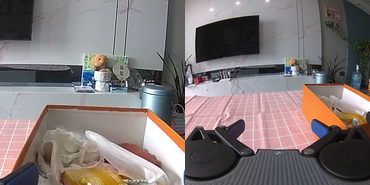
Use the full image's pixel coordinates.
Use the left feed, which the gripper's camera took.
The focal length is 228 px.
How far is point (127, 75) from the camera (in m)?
1.90
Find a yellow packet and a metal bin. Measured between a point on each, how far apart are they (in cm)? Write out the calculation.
Yellow packet: at (97, 179), depth ≈ 24.3 cm
Metal bin: at (157, 101), depth ≈ 160.6 cm
Offset across the image ≈ 36.8 cm
Depth offset = 160.6 − 24.3 = 136.3 cm
Distance = √(offset across the image² + depth offset²) = √(36.8² + 136.3²) = 141.2 cm
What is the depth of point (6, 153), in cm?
46.1
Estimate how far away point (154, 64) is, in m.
2.02
